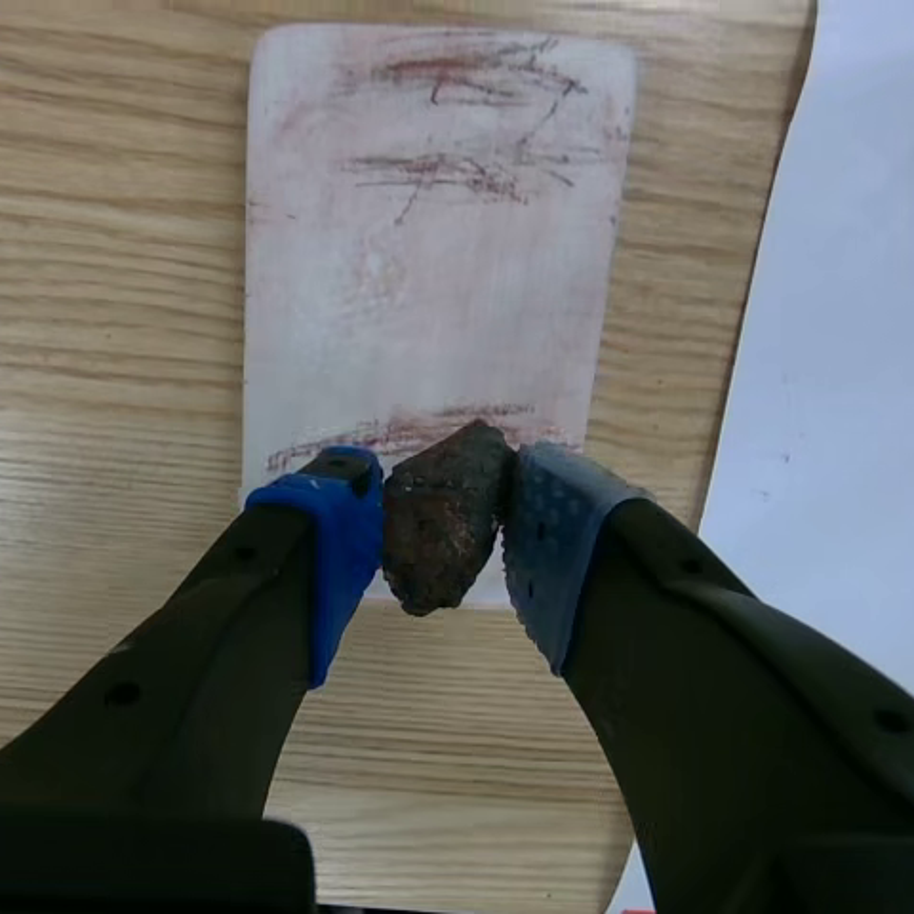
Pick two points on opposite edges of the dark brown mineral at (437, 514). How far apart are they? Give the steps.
Physical size ≈ 2.2 cm
Edge pixels: (383, 501), (497, 530)
Size in pixels = √((497 - 383)² + (530 - 501)²) = 118 px
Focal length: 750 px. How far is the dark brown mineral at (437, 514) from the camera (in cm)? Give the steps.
Distance = focal length × physical size / size in pixels = 750 × 2.2 / 118 = 14.0 cm
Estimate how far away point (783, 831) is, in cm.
7.9
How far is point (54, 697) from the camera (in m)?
0.16
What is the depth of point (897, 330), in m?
0.14
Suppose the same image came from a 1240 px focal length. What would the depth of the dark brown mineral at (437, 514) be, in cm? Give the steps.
Distance = focal length × physical size / size in pixels = 1240 × 2.2 / 118 = 23.1 cm
